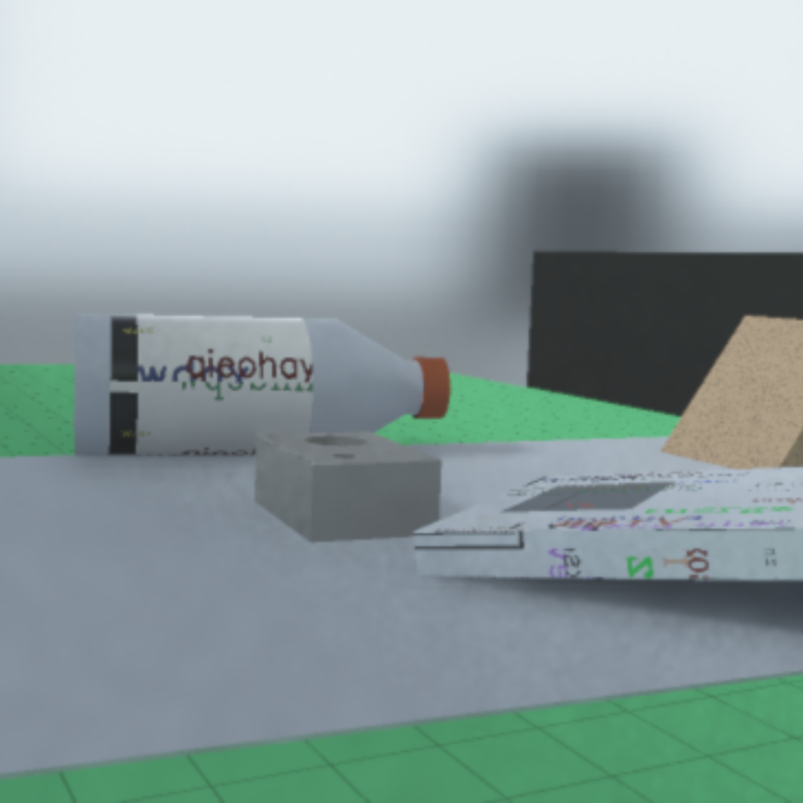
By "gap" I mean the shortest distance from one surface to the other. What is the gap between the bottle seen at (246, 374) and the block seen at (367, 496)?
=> 7 centimetres
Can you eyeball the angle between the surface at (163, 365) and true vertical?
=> 22 degrees
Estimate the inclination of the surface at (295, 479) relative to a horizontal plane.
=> 90 degrees
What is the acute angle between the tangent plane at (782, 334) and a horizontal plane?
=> 53 degrees
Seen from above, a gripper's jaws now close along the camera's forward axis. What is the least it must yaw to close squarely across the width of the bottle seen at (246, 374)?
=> 15 degrees
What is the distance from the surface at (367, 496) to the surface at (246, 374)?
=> 14 centimetres
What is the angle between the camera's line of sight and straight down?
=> 83 degrees
